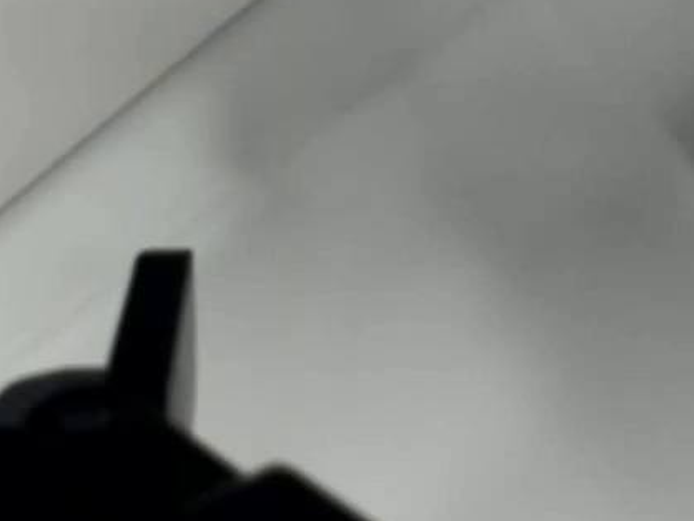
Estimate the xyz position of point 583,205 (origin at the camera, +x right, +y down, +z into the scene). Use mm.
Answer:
(34, -8, 180)

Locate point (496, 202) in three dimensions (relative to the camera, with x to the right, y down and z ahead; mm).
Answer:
(22, -9, 183)

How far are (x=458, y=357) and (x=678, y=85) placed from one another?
5.2cm

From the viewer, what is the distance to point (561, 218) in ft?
0.59

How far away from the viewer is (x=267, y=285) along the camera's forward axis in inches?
7.55

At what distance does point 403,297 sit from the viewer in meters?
0.19

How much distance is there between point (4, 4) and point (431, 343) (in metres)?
0.21

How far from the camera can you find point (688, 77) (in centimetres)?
17.3

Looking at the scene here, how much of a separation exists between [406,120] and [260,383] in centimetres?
4.8

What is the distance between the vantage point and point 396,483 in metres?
0.20

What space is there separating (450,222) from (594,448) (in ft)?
0.13

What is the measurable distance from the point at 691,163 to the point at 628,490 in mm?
50

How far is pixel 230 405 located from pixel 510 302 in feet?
0.15

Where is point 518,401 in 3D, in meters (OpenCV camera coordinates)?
(0.026, 0.021, 0.188)

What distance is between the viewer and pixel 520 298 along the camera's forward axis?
0.18 meters

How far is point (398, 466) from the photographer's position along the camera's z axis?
194mm

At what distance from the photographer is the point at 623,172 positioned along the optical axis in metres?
0.18

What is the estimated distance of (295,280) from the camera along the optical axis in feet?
0.63
